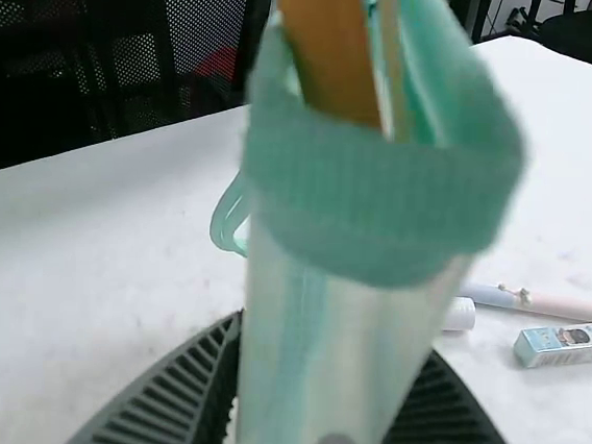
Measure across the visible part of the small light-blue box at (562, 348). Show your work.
Real span ≈ 2.0 cm
Edges: (560, 327), (564, 364)
Span in pixels = √((564 - 560)² + (364 - 327)²) = 37 px
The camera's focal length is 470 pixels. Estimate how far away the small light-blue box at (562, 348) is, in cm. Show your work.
Distance = focal length · real span / span in pixels = 470 · 2.0 / 37 = 25.4 cm
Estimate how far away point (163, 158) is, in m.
0.429
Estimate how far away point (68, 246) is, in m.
0.345
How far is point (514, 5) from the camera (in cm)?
213.0
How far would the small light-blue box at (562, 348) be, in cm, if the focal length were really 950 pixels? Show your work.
Distance = focal length · real span / span in pixels = 950 · 2.0 / 37 = 51.4 cm
